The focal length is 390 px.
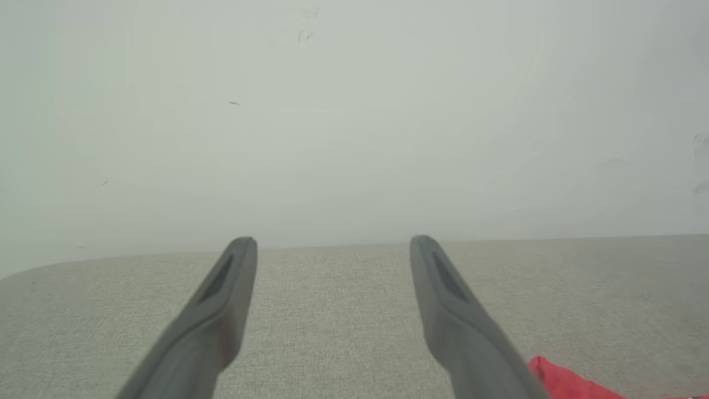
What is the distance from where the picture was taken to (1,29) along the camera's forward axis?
1.690ft

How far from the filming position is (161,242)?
645 millimetres

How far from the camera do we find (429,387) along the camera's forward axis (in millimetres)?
277

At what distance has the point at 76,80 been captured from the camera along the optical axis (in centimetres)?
54.9

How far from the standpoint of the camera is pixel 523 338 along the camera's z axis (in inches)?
12.91

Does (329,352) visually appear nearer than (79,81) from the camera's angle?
Yes

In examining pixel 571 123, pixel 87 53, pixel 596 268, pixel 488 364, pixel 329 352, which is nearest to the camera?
pixel 488 364

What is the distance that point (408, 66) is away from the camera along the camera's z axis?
595 mm

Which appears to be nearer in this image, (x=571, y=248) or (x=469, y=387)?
(x=469, y=387)

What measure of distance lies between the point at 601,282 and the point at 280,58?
49.8 centimetres

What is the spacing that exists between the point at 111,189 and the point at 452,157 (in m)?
0.551

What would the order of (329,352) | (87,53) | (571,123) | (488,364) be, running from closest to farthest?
(488,364), (329,352), (87,53), (571,123)

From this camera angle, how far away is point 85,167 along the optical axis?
1.940 ft

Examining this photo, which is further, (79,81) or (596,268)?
(79,81)

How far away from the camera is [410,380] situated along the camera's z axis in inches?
11.13

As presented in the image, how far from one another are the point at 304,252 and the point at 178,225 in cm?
27.4

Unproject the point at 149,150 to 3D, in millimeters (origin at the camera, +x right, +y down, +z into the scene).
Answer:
(-312, -76, 593)

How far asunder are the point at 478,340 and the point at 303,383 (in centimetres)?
24.2

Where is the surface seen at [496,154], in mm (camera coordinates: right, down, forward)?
(238, -75, 662)

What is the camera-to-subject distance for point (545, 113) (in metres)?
0.647

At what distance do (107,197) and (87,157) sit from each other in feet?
0.224

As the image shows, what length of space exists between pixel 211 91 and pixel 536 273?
49.8 centimetres

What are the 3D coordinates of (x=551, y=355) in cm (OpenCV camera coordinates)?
(16.0, 12.6, 30.9)
